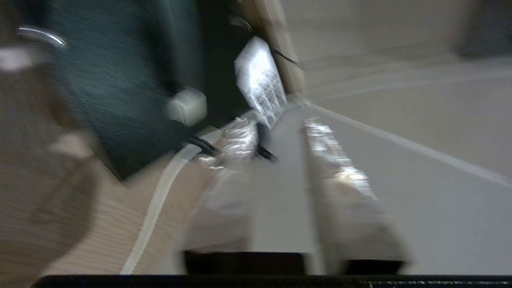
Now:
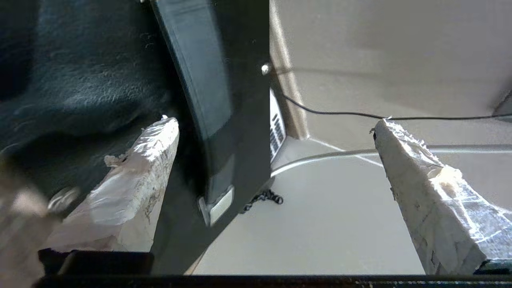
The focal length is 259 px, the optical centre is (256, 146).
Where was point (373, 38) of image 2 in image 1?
out of view
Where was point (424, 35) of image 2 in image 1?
out of view
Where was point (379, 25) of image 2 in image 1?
out of view
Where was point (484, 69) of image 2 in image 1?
[440, 16]
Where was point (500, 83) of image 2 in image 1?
[456, 30]
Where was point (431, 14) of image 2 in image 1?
out of view
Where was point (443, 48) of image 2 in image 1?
out of view
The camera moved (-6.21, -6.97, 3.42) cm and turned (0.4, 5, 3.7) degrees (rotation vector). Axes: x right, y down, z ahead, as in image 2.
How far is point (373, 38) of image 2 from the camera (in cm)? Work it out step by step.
Same point in image 1: out of view, so can't triangulate
Depth ≈ 27.7 cm
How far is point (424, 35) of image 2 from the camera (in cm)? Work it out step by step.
Same point in image 1: out of view, so can't triangulate
Depth ≈ 24.7 cm
